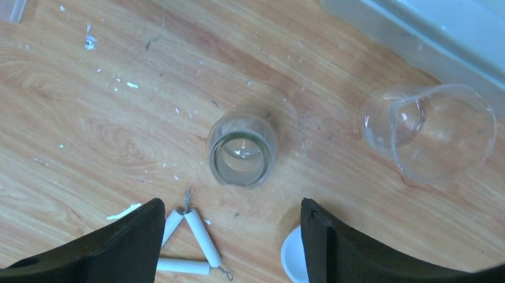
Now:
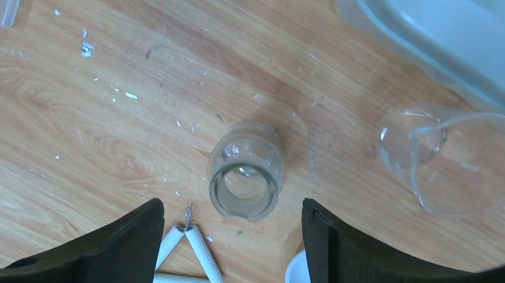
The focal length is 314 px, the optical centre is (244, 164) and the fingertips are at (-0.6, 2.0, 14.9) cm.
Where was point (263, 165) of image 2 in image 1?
[259, 137]
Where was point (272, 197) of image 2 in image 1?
[267, 166]
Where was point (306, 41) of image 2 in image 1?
[294, 31]
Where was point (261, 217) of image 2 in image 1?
[256, 185]
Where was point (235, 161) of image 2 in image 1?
[234, 132]
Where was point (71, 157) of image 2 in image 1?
[75, 145]
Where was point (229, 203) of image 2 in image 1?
[228, 173]
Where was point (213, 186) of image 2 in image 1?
[213, 156]
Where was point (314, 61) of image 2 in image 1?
[301, 49]
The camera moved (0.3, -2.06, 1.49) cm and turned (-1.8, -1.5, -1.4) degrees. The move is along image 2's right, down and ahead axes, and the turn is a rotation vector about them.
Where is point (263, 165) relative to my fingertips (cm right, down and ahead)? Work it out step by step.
Match in image 1: (259, 137)
Lens distortion: small
Without the rotation = (259, 137) rotated by (1.8, 1.5, 1.4) degrees = (268, 127)
Shift in y = 127 - 165 = -38 px
Pixels from centre = 127 - 164 = -37 px
Depth = (focal length * move down - pixels from centre * move ahead) / shift = (314 * (-2.06) - (-37) * 1.49) / (-38) = (-646.84 - (-55.13)) / (-38) = -591.71 / (-38) = 15.6 cm
Right of the camera = (x - centre x) * depth / focal length = (263 - 244) * 15.6 / 314 = 0.9 cm
Down from the camera = (y - centre y) * depth / focal length = (165 - 164) * 15.6 / 314 = 0.0 cm
Offset = (right, down, depth) - fingertips = (0.9, 0.0, 15.6) - (-0.6, 2.0, 14.9) = (1.5, -2.0, 0.7) cm
If I closed now, would that point be between the fingertips? no
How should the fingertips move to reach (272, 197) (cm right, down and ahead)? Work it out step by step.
Match in image 1: (267, 166)
Lens distortion: small
Without the rotation = (267, 166) rotated by (1.8, 1.5, 1.4) degrees = (275, 157)
Shift in y = 157 - 197 = -40 px
Pixels from centre = 157 - 164 = -7 px
Depth = (focal length * move down - pixels from centre * move ahead) / shift = (314 * (-2.06) - (-7) * 1.49) / (-40) = (-646.84 - (-10.43)) / (-40) = -636.41 / (-40) = 15.9 cm
Right of the camera = (x - centre x) * depth / focal length = (272 - 244) * 15.9 / 314 = 1.4 cm
Down from the camera = (y - centre y) * depth / focal length = (197 - 164) * 15.9 / 314 = 1.7 cm
Offset = (right, down, depth) - fingertips = (1.4, 1.7, 15.9) - (-0.6, 2.0, 14.9) = (2.0, -0.3, 1.0) cm
If I closed now, would that point be between the fingertips? maybe
